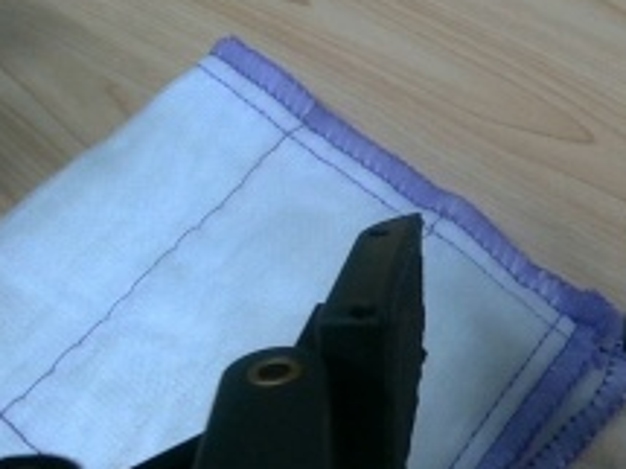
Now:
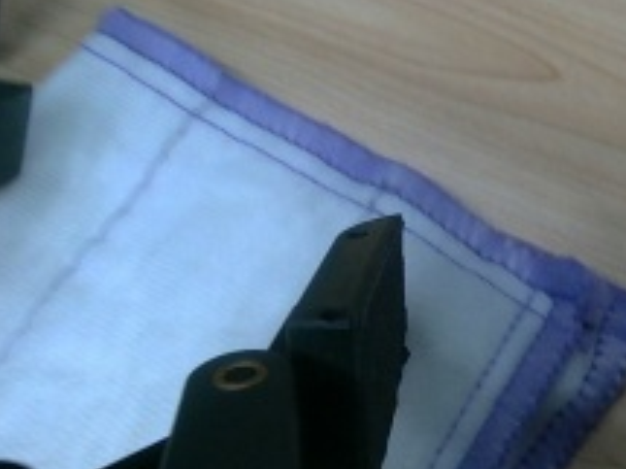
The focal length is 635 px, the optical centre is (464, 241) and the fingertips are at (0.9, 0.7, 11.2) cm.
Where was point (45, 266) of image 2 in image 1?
[150, 245]
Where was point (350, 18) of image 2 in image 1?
[421, 69]
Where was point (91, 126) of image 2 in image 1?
[199, 133]
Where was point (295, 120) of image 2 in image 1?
[371, 149]
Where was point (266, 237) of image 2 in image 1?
[339, 243]
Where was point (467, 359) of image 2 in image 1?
[503, 363]
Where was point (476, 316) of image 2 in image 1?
[513, 329]
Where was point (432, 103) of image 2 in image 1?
[485, 150]
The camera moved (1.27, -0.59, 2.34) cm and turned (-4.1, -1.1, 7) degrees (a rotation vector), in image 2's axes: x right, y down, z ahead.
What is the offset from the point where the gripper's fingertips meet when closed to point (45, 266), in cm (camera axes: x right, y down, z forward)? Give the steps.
Match in image 1: (150, 245)
Lens distortion: small
Without the rotation = (150, 245) rotated by (4.1, 1.1, -7) degrees = (165, 237)
Parallax in x = 165 - 45 = 120 px
Pixels from centre = 165 - 464 = -299 px
Depth = (focal length · move right - pixels from centre · move ahead) / parallax = (635 · 1.27 - (-299) · 2.34) / 120 = (806.45 - (-699.66)) / 120 = 1506.11 / 120 = 12.6 cm
Right of the camera = (x - centre x) · depth / focal length = (45 - 464) · 12.6 / 635 = -8.3 cm
Down from the camera = (y - centre y) · depth / focal length = (266 - 241) · 12.6 / 635 = 0.5 cm
From the fingertips = (right, down, depth) - fingertips = (-8.3, 0.5, 12.6) - (0.9, 0.7, 11.2) = (-9.2, -0.2, 1.4) cm
Between the fingers? no
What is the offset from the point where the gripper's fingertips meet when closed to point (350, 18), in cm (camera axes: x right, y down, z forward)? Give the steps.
Match in image 1: (421, 69)
Lens distortion: small
Without the rotation = (421, 69) rotated by (4.1, 1.1, -7) degrees = (409, 26)
Parallax in x = 409 - 350 = 59 px
Pixels from centre = 409 - 464 = -55 px
Depth = (focal length · move right - pixels from centre · move ahead) / parallax = (635 · 1.27 - (-55) · 2.34) / 59 = (806.45 - (-128.7)) / 59 = 935.15 / 59 = 15.8 cm
Right of the camera = (x - centre x) · depth / focal length = (350 - 464) · 15.8 / 635 = -2.8 cm
Down from the camera = (y - centre y) · depth / focal length = (18 - 241) · 15.8 / 635 = -5.5 cm
From the fingertips = (right, down, depth) - fingertips = (-2.8, -5.5, 15.8) - (0.9, 0.7, 11.2) = (-3.7, -6.2, 4.6) cm
Between the fingers? no
